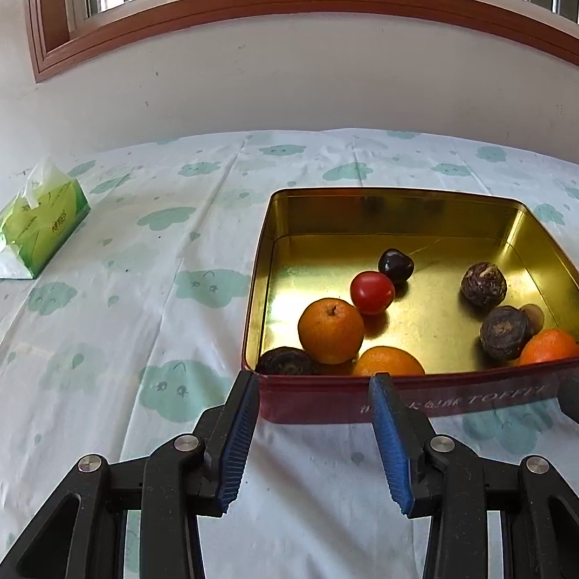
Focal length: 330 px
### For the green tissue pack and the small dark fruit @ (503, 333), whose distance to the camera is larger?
green tissue pack

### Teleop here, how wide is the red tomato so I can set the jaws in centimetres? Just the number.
3

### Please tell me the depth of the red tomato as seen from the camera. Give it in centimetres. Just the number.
22

